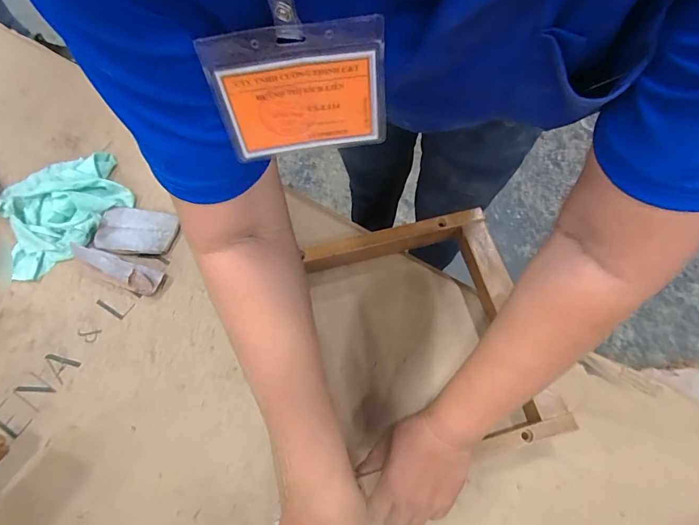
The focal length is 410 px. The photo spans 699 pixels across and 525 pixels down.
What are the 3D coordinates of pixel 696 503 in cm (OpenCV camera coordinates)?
(39.5, 27.4, 46.5)

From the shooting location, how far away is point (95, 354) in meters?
0.530

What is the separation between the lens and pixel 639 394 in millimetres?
508

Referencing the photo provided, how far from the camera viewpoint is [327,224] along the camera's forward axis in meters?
0.595

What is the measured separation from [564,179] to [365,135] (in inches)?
54.34

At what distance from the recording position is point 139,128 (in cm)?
26.2

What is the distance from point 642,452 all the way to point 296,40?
57.7cm

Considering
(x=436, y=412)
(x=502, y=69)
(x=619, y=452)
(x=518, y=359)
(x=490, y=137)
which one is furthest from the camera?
(x=490, y=137)

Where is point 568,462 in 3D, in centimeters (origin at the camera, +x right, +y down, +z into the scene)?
(25.5, 23.2, 47.7)

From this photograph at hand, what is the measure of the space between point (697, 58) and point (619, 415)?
0.463 metres

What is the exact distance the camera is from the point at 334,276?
56.6 centimetres

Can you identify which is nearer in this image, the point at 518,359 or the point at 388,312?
the point at 518,359

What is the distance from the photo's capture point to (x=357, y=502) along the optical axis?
36.1 centimetres

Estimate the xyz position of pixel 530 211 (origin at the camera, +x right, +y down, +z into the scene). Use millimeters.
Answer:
(615, -175, 1369)

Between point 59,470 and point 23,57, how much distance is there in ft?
2.150

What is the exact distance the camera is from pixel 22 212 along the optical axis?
0.580m

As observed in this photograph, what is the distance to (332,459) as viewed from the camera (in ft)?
1.169

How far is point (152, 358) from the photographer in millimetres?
528

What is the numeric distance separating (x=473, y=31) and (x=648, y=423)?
1.697 feet

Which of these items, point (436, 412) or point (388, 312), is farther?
point (388, 312)

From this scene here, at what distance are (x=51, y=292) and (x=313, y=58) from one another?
0.519 m

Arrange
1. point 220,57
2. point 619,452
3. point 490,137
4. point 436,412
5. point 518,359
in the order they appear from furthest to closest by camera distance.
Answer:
point 490,137, point 619,452, point 436,412, point 518,359, point 220,57

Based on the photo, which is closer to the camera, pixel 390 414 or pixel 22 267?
pixel 390 414
